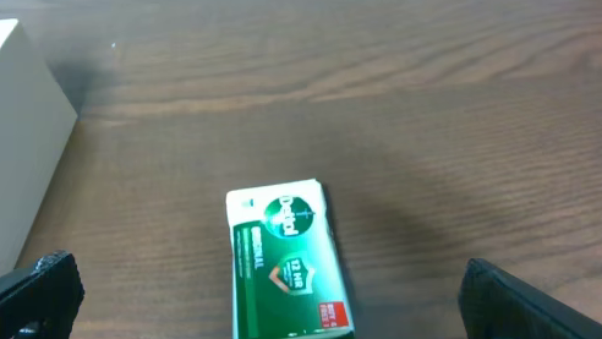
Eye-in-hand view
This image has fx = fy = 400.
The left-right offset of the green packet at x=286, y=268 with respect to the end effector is 11 millimetres to the right.
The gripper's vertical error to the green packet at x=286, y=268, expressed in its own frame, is 67 millimetres down.
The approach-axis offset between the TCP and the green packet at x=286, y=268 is 82 millimetres.
